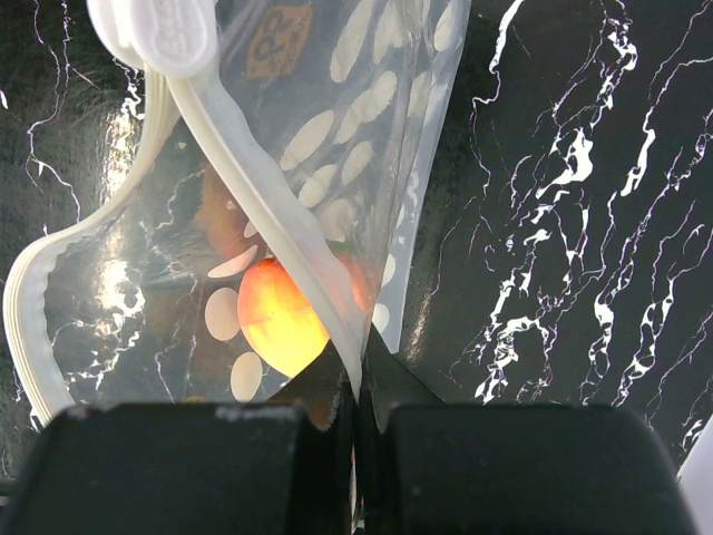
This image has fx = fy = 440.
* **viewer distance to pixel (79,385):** 33 centimeters.
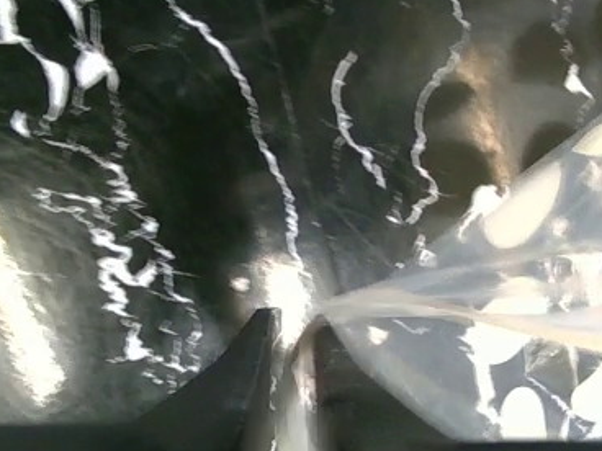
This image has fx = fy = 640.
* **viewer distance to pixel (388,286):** 20 centimeters.
